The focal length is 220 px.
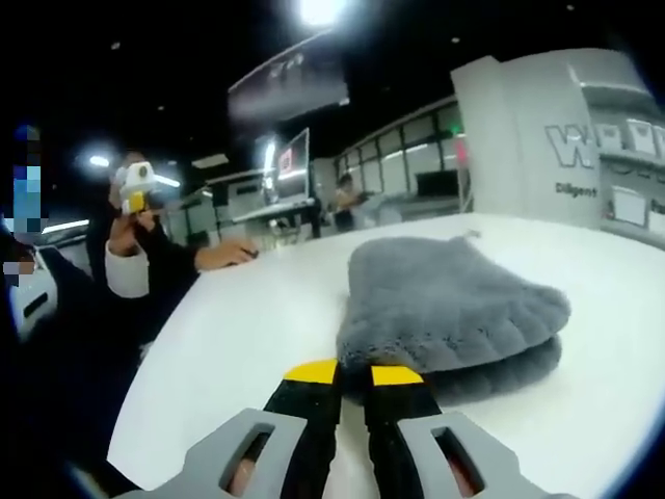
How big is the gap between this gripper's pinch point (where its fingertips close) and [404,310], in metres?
0.034

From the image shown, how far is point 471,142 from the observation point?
6.815 feet

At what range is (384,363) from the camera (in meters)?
0.099

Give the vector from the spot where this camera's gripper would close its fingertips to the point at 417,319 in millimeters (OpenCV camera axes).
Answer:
(29, -20, -9)

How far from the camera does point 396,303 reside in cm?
13.9

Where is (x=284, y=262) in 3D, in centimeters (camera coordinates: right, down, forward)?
(-14.7, 1.0, 50.9)

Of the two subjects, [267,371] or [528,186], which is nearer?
[267,371]

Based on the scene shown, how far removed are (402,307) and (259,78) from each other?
99.1cm

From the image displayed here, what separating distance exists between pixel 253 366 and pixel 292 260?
36.1 centimetres

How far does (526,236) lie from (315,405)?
2.180 feet

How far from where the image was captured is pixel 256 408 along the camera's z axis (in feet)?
0.404

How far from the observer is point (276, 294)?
327mm

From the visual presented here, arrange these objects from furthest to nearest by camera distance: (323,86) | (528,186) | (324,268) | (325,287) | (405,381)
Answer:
(528,186) → (323,86) → (324,268) → (325,287) → (405,381)

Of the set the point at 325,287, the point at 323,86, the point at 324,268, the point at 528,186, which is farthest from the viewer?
the point at 528,186

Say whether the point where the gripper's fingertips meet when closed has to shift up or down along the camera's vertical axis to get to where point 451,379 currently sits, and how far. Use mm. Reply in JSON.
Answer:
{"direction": "down", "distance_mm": 31}

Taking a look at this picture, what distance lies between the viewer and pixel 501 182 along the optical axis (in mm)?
1848

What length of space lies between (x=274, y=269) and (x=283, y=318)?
228 mm

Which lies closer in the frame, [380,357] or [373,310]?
[380,357]

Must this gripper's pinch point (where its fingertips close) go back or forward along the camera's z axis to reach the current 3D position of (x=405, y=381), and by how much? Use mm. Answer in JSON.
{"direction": "back", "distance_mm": 47}

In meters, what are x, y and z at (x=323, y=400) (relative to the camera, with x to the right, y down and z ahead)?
(-0.008, 0.053, 0.069)

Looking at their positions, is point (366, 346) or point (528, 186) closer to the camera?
point (366, 346)

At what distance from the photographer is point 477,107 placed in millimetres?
1770

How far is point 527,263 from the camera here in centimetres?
29.7

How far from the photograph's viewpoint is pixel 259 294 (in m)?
0.334

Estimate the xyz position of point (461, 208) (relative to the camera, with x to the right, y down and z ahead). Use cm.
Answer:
(145.5, -62.6, 246.3)

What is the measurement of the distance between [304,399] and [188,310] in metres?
0.333

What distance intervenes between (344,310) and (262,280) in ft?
0.711
